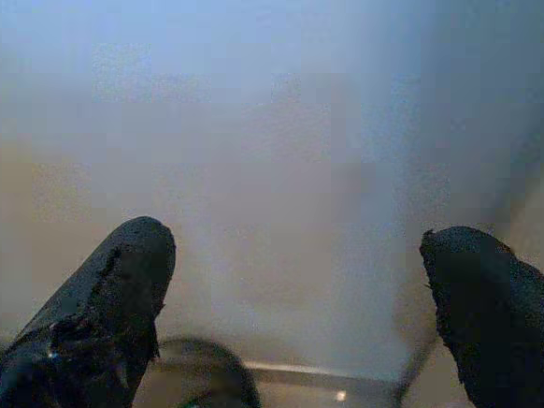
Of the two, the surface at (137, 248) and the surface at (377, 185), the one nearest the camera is the surface at (137, 248).
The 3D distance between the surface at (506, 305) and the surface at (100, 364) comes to 7 centimeters.
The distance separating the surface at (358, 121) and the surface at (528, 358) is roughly 22 centimeters.
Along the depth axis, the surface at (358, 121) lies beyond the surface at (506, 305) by 19 centimeters.
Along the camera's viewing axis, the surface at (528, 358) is 6 centimeters out.
